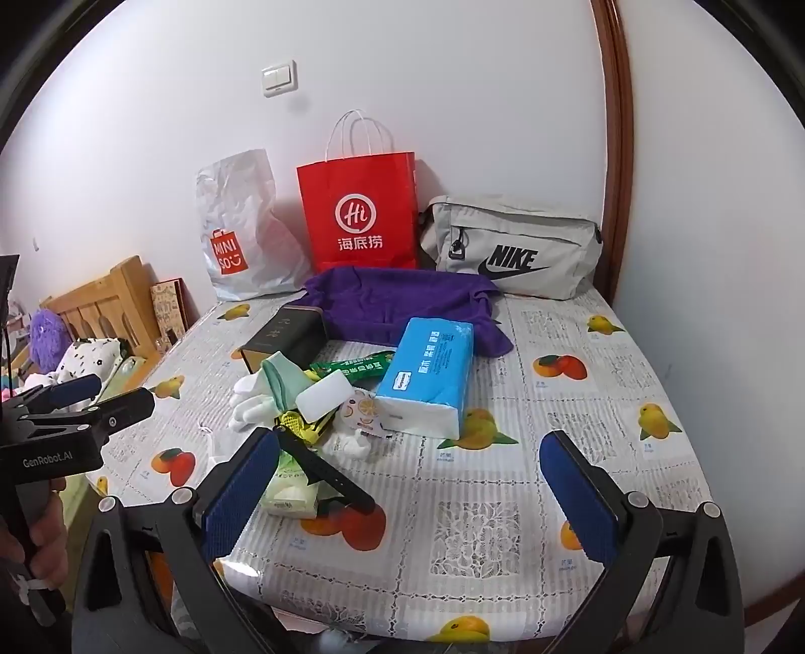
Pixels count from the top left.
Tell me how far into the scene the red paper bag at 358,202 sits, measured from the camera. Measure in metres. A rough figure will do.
0.57 m

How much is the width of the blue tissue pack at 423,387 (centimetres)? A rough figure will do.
9 cm

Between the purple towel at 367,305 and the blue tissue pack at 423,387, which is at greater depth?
the purple towel

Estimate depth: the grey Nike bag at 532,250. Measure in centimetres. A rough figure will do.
54 cm

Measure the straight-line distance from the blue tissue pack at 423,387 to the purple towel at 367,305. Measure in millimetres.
290 mm

